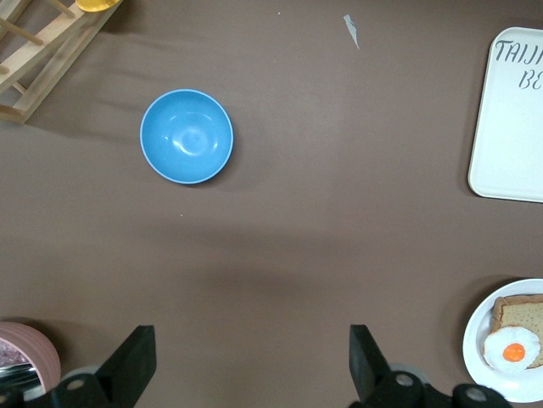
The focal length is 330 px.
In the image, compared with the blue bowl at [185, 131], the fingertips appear lower.
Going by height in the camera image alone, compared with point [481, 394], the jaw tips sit higher.
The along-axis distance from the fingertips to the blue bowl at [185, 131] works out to 14.1 inches.
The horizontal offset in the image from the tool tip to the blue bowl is 5.0 inches to the left.
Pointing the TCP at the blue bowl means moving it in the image up.
